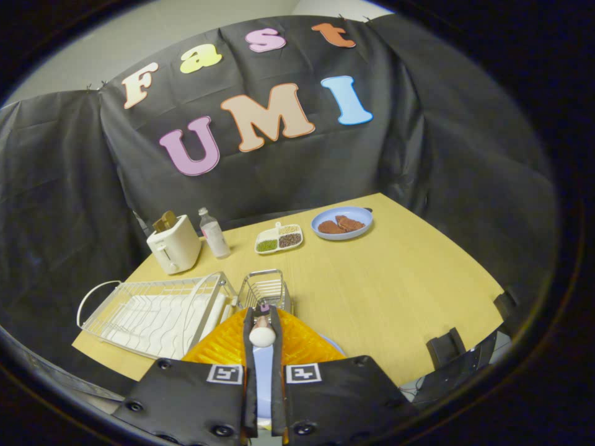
Out of the surface at (324, 378) and the surface at (164, 130), which one is the farther away?
The surface at (164, 130)
Under 110 cm from the camera, the surface at (282, 135)? Reply YES or NO.
YES
depth from camera for the surface at (303, 114)
Approximately 79.5 cm
Find the real distance, not the image one, between the surface at (282, 135) and the surface at (324, 378).
Approximately 93.7 cm
Determine the distance from the surface at (391, 153) to the surface at (303, 114).
Approximately 45.1 cm
How much distance separates the camera from the surface at (236, 109)?
Approximately 77.4 cm
